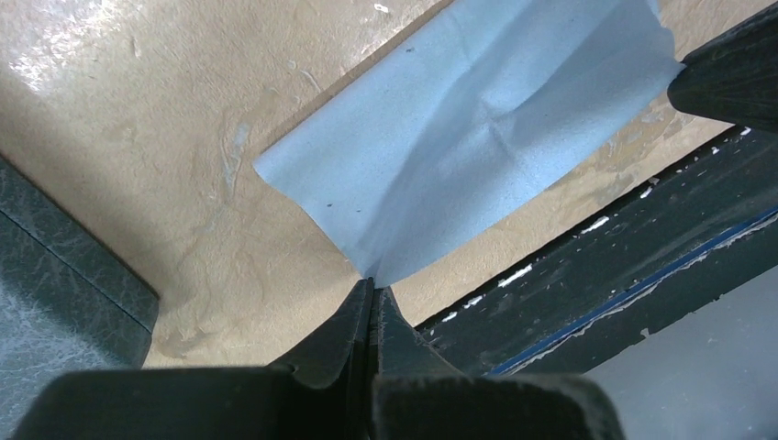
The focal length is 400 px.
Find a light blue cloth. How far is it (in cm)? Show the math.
Pixel: (509, 87)
Edges: (414, 35), (539, 192)
Apparent size = √((539 − 414)² + (192 − 35)²) = 201 px
Physical size ≈ 7.0 cm
Depth = focal length × physical size / apparent size = 400 × 7.0 / 201 = 13.9 cm
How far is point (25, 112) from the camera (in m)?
0.106
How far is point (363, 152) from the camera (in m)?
0.134
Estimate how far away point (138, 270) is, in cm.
14.1
